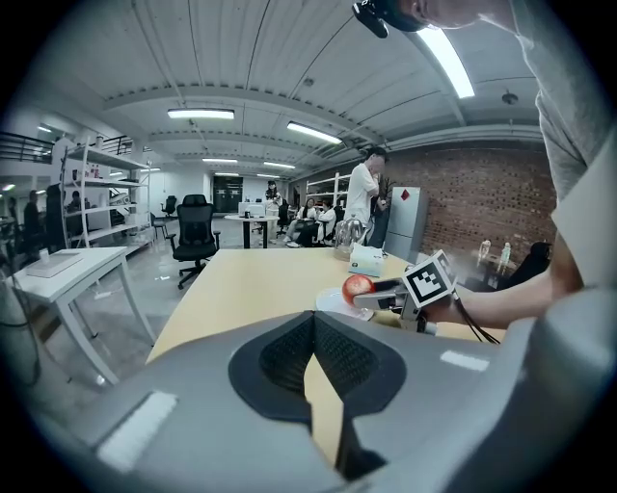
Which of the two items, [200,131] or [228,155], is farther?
[228,155]

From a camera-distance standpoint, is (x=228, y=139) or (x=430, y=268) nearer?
(x=430, y=268)

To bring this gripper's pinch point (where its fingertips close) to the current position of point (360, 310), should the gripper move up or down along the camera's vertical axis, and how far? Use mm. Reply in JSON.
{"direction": "down", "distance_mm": 109}

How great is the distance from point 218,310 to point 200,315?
4.4 cm

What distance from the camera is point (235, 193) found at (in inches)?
195.12

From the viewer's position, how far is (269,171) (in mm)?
5010

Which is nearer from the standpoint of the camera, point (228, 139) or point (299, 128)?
point (299, 128)

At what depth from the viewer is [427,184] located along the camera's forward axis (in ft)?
7.22

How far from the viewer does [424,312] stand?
0.704 ft

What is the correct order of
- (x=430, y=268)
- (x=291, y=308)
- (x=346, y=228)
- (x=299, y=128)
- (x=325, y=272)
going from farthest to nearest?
(x=299, y=128)
(x=346, y=228)
(x=325, y=272)
(x=291, y=308)
(x=430, y=268)

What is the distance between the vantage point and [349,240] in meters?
0.70

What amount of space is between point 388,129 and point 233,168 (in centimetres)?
505.9

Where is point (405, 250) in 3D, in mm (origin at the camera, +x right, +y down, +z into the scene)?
(1600, 112, 2240)

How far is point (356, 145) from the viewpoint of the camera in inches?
122.57

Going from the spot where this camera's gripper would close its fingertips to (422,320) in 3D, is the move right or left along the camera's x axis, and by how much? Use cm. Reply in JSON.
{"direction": "right", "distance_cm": 20.0}

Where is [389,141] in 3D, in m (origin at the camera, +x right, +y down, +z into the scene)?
(1.849, -2.448, 2.773)

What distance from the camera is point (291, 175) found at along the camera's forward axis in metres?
5.24

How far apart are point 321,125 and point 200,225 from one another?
9.891 feet

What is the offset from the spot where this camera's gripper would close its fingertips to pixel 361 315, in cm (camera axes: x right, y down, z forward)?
(10.7, 11.3, 20.1)

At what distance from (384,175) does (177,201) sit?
6.46 meters

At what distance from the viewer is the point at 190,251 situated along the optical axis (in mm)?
1396

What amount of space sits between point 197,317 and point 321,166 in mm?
5605

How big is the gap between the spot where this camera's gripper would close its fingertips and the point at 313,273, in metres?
0.43

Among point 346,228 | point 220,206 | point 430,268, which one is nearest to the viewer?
point 430,268

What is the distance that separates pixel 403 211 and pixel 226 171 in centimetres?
564.0

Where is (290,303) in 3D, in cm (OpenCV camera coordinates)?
(-5.4, 15.4, 35.8)

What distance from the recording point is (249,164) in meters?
4.77
